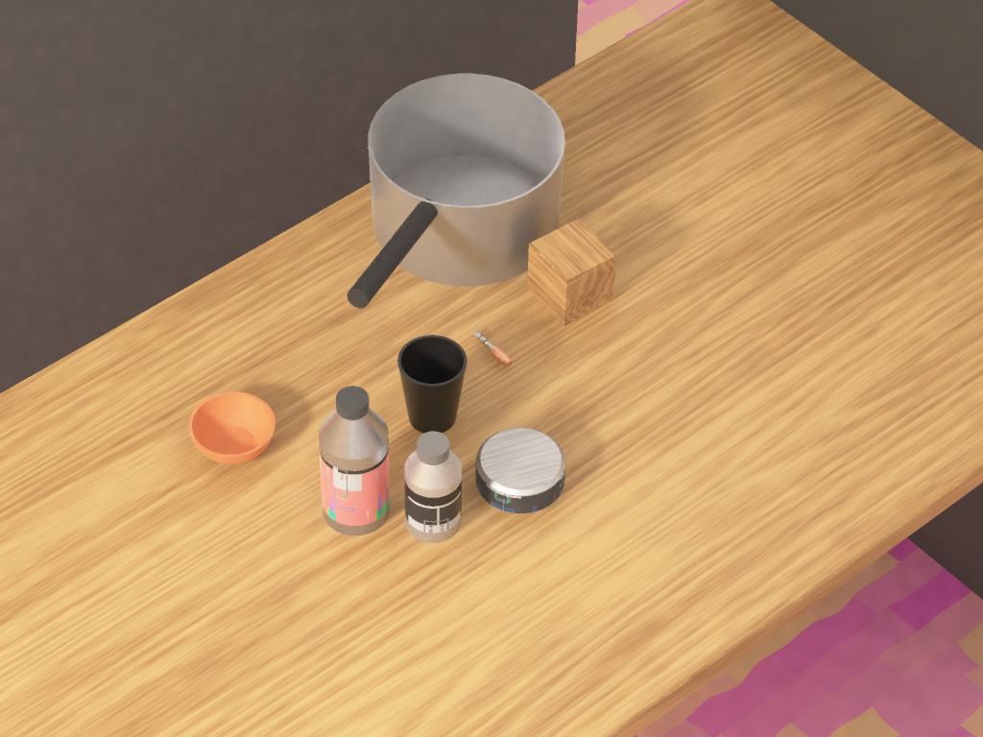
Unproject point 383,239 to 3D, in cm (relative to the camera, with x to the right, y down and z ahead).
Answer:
(-11.1, -13.3, 279.9)

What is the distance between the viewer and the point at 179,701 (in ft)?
7.972

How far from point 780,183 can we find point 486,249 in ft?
1.160

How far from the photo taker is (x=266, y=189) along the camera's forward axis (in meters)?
3.234

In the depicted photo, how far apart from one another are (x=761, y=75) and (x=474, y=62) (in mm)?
484

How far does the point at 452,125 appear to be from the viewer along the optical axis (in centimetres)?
287.4

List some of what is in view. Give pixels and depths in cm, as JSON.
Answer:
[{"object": "pot", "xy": [461, 165], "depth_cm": 289.6}, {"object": "block", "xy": [571, 272], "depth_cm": 270.4}]

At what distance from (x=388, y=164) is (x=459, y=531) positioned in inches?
18.60

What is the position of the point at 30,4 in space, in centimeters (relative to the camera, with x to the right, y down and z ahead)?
(-47.2, -37.3, 278.8)

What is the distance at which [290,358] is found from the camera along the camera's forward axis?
2.711 meters

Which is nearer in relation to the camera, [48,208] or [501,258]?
[501,258]

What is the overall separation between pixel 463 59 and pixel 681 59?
0.409 m

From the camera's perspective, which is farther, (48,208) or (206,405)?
(48,208)

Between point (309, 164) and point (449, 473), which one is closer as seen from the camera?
point (449, 473)

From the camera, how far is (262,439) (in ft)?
8.616

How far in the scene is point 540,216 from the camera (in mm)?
2755

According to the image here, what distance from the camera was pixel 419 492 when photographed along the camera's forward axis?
250.6cm

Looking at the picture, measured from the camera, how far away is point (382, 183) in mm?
2734
